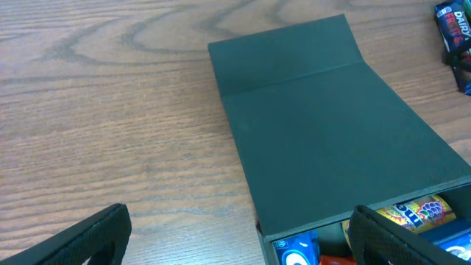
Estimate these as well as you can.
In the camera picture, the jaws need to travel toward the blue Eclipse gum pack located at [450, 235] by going down.
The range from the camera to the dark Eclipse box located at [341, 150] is 24 centimetres.
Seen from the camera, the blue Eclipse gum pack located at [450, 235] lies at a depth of 20 centimetres.
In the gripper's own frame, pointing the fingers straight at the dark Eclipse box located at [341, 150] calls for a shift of 11 centimetres right and 5 centimetres down.
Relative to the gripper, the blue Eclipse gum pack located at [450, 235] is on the right.
